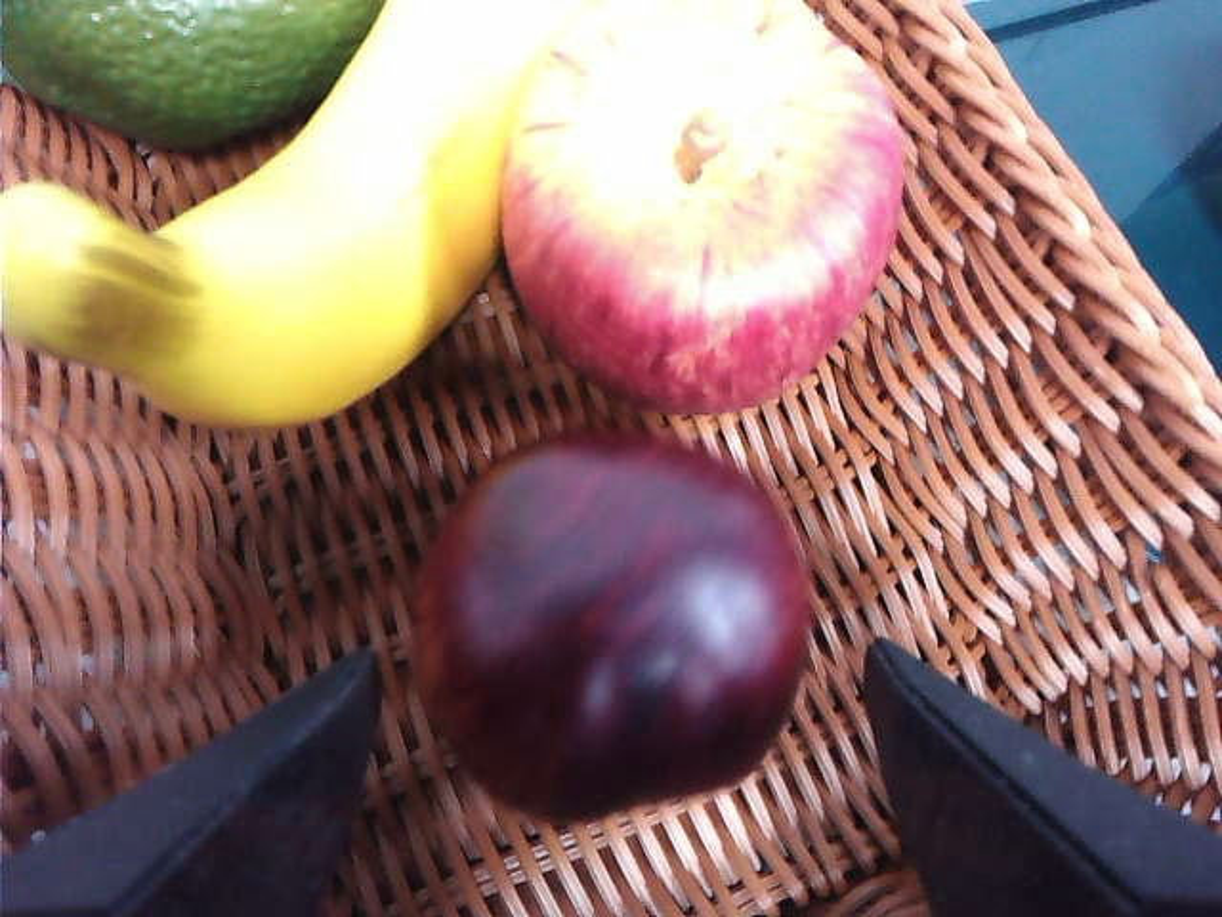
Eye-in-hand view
Measured from the camera, the wicker basket at <995, 440> is 164 mm away.
Measured from the camera, the plum at <613, 621> is 111 mm away.
Measured from the camera, the banana at <287, 287> is 127 mm away.
Measured from the camera, the green avocado at <182, 58> is 164 mm away.
The direct distance between the wicker basket at <995, 440> and the green avocado at <182, 58> works out to 169 mm.
